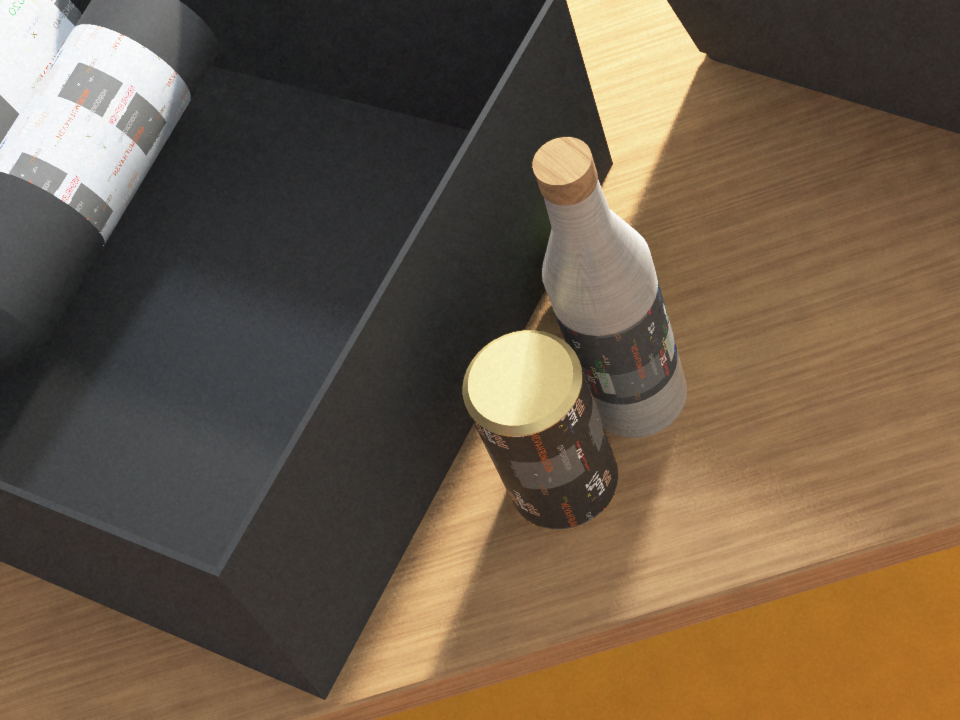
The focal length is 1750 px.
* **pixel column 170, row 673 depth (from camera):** 103 cm
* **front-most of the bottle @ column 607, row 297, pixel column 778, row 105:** the bottle @ column 607, row 297
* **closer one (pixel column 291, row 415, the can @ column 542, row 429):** the can @ column 542, row 429
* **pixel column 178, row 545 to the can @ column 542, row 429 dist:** 28 cm
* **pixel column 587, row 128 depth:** 110 cm
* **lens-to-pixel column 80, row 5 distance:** 130 cm
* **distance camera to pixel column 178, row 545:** 108 cm
